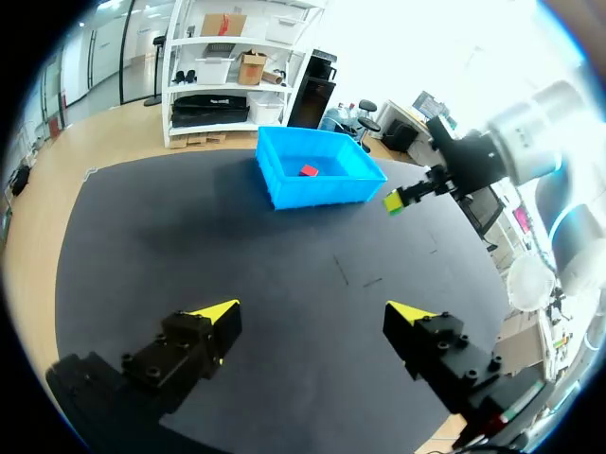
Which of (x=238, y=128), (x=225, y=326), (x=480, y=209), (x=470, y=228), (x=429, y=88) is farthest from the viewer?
(x=429, y=88)

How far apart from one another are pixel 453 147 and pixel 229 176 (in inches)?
14.07

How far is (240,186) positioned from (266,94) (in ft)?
5.982

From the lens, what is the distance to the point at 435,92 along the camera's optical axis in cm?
198.2

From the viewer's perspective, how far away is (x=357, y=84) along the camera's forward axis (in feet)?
6.098

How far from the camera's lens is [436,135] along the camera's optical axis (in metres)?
0.189

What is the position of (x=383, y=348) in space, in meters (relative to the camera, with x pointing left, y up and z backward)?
(-0.103, -0.170, -0.239)

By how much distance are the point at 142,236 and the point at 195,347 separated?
0.857ft

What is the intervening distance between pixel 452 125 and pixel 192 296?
325.0 centimetres

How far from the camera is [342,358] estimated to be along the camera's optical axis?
21.7cm

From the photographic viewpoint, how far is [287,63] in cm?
143.3

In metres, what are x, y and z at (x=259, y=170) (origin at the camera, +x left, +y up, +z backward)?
(0.103, 0.120, -0.372)

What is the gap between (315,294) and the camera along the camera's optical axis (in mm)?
262

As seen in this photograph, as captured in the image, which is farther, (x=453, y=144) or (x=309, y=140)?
(x=309, y=140)

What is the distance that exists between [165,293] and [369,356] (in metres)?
0.281

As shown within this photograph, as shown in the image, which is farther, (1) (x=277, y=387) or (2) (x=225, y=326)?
(1) (x=277, y=387)

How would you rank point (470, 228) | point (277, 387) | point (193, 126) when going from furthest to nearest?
point (193, 126), point (470, 228), point (277, 387)

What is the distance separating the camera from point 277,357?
197 millimetres

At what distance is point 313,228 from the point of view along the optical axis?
1.081ft

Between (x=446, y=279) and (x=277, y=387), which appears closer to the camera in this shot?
(x=277, y=387)

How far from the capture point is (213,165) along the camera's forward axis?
0.343m

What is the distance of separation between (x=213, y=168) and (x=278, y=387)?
1.219 ft

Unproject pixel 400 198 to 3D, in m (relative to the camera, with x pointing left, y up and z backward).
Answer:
(-0.117, 0.044, -0.244)
